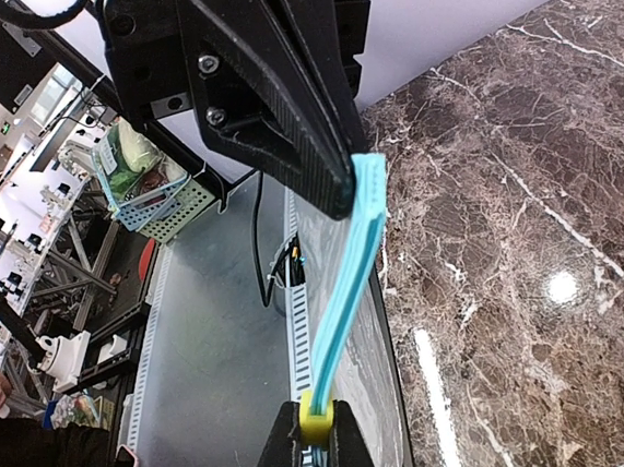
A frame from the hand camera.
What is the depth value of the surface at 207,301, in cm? Depth: 60.2 centimetres.
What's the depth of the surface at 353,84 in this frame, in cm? Approximately 15.1 centimetres.
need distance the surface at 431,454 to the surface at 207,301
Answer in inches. About 17.4 inches apart.
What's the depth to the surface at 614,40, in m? Close to 0.344 metres.
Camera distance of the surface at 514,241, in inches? Around 12.7 inches.
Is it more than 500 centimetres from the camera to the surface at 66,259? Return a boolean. False
